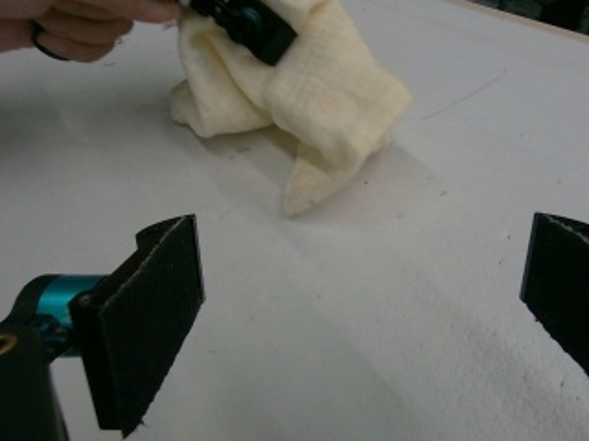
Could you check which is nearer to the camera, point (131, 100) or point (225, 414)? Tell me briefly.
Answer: Point (225, 414), it seems.
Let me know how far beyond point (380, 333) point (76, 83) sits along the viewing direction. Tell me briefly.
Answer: Something like 17.7 centimetres.
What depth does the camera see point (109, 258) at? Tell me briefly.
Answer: Around 20.1 centimetres.
